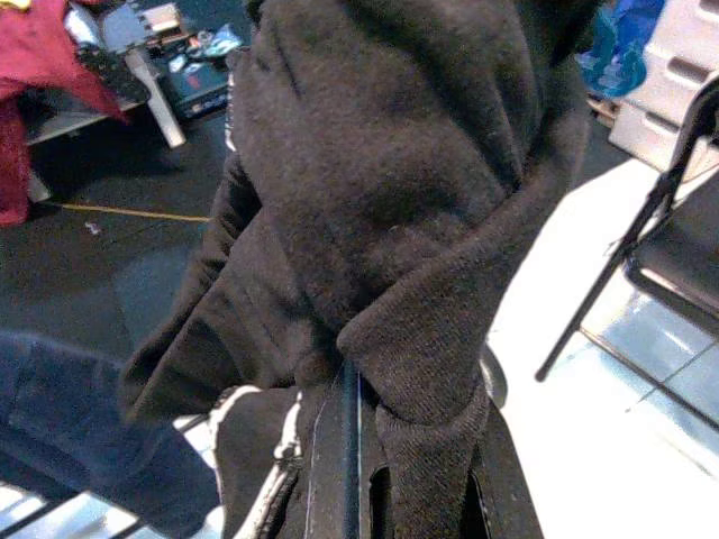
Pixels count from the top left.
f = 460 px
Question: Let me know the depth of pixel column 258, row 363.
A) 0.343 m
B) 0.162 m
Answer: B

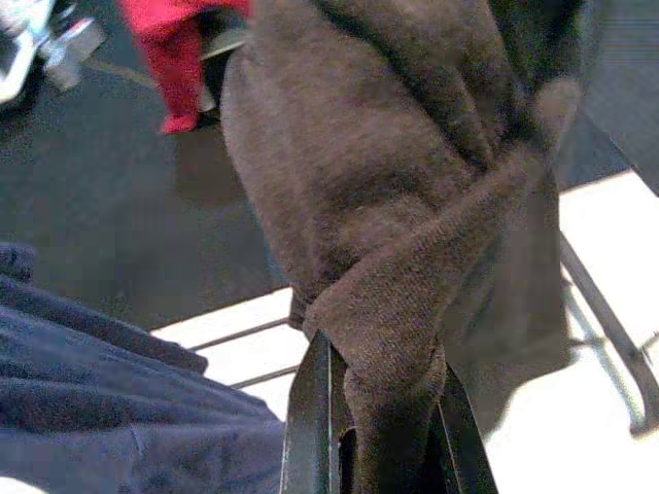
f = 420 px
Question: Let me know the depth of pixel column 366, row 31.
A) 0.083 m
B) 0.164 m
Answer: A

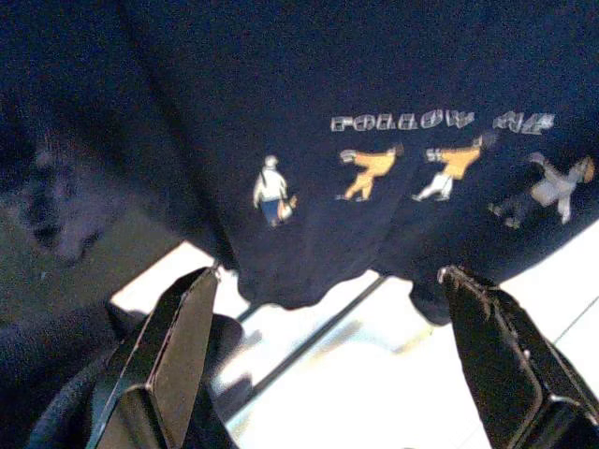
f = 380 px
Question: Let me know the depth of pixel column 531, row 152.
A) 0.164 m
B) 0.278 m
C) 0.097 m
D) 0.057 m
Answer: B

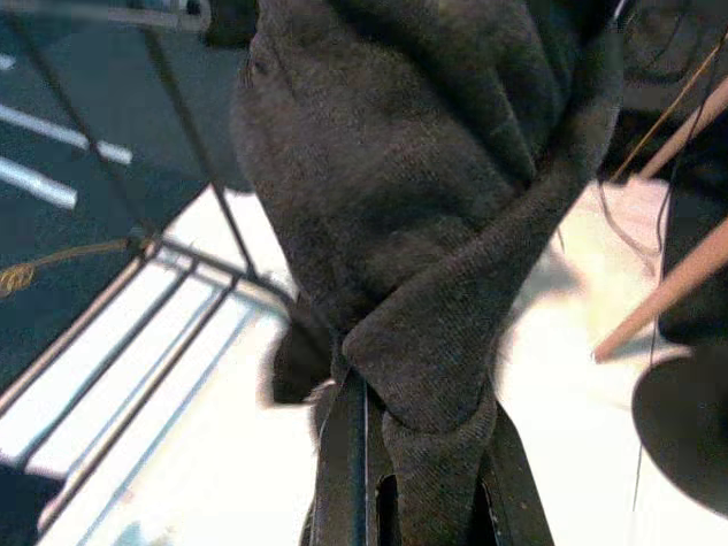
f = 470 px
Question: Let me know the depth of pixel column 630, row 516.
A) 0.535 m
B) 0.827 m
C) 0.346 m
Answer: B

